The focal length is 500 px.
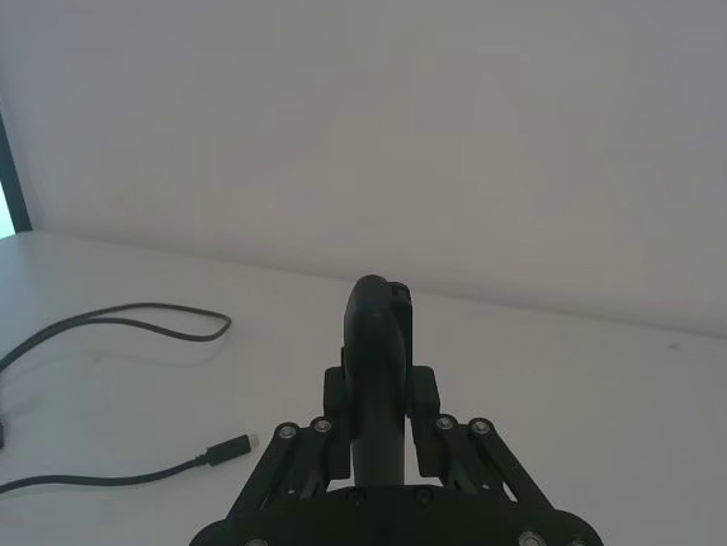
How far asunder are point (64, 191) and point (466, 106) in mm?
715

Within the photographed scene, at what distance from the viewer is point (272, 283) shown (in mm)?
627

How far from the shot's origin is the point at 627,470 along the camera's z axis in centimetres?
36.9

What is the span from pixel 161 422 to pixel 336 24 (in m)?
0.462

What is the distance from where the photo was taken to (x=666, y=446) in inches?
15.34

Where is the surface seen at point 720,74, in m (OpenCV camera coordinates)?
(0.314, -0.175, 0.444)

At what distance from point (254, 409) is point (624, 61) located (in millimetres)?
464

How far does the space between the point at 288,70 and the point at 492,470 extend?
0.582 m

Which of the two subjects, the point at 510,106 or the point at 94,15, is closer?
the point at 510,106

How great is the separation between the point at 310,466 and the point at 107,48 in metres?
0.776

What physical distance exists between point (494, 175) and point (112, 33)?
57.1 centimetres

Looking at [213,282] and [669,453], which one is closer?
[669,453]

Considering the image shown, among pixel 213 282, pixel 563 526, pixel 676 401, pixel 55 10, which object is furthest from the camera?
pixel 55 10

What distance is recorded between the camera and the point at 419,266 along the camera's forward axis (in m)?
0.646

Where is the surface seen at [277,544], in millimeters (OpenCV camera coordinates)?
(-18, 56, 102)

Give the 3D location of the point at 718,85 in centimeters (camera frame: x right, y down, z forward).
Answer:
(31.6, -16.7, 44.9)

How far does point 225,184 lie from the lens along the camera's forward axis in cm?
72.0

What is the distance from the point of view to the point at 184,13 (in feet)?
2.113

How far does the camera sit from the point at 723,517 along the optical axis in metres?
0.335

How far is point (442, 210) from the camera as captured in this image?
607 millimetres

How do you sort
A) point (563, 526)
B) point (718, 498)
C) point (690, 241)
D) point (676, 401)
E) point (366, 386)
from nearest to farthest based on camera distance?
point (563, 526)
point (366, 386)
point (718, 498)
point (676, 401)
point (690, 241)

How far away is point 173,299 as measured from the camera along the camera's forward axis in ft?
1.979

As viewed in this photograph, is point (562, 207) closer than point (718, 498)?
No
